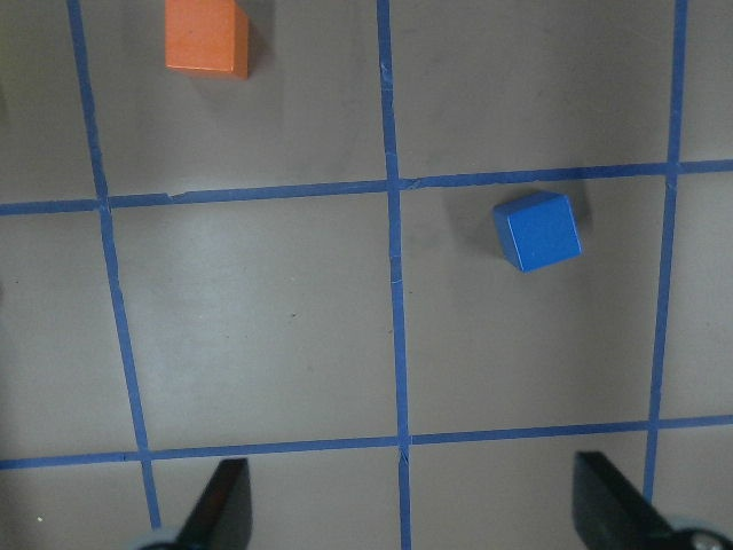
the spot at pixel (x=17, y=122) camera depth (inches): 17.1
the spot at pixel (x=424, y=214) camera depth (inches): 18.0
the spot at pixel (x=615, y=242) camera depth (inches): 18.3
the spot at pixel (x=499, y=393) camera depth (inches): 19.7
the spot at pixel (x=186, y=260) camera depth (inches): 18.2
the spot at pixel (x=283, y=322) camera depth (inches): 18.8
